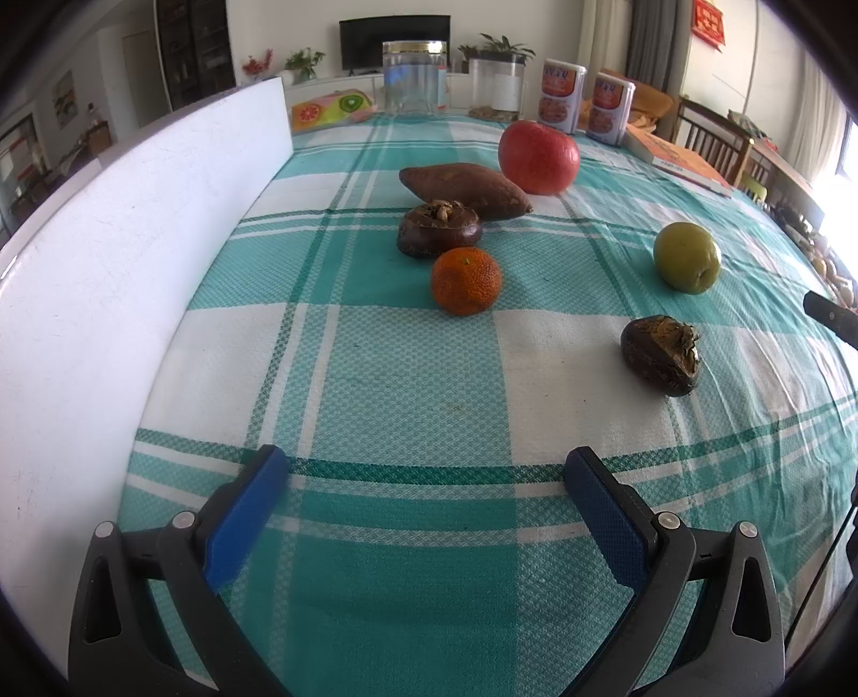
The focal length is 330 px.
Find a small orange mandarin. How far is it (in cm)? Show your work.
Location: (466, 280)
Endpoints: (430, 281), (502, 281)
Size in pixels = 502 - 430 = 72 px
Actual size ≈ 3.2 cm
Distance from the camera = focal length · actual size / size in pixels = 330 · 3.2 / 72 = 14.7 cm
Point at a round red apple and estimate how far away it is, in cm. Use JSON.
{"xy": [539, 156], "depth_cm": 20.3}
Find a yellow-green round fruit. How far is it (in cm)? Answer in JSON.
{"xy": [686, 257], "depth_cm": 14.8}
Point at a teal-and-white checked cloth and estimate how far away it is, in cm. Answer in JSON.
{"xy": [406, 376], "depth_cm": 13.3}
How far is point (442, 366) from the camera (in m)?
0.135
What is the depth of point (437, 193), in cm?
18.8
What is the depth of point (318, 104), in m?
0.348
